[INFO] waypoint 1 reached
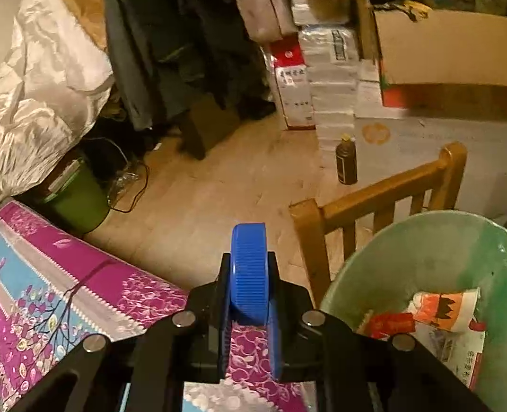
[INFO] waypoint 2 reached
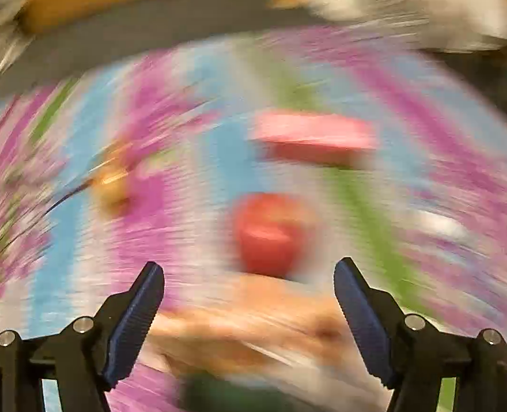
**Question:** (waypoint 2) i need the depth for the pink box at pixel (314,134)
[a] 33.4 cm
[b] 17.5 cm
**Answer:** [a]

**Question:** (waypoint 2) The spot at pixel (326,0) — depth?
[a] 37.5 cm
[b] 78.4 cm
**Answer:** [b]

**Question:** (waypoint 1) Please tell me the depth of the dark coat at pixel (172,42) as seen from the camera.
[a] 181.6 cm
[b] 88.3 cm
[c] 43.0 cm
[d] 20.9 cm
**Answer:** [b]

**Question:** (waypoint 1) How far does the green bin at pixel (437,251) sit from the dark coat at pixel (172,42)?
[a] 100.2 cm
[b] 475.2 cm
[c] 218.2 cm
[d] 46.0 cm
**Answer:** [a]

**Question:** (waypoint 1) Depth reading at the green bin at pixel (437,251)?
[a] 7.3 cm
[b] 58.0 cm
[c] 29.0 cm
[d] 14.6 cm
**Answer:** [c]

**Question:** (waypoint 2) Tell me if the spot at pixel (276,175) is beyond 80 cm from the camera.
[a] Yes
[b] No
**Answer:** [b]

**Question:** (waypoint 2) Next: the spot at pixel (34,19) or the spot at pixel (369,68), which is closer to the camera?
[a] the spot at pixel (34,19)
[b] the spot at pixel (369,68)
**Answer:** [b]

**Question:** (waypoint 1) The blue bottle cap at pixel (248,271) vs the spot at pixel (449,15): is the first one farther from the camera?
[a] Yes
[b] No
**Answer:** [b]

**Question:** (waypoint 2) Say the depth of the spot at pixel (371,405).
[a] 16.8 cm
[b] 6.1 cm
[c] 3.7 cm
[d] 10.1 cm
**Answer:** [a]

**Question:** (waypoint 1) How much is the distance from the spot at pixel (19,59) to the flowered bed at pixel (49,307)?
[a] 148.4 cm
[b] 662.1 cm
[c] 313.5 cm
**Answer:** [a]

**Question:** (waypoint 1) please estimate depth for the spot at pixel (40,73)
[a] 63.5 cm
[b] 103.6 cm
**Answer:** [b]

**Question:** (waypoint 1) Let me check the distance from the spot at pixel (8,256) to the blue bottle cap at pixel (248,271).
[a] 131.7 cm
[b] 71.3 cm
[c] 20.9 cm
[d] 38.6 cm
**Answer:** [b]

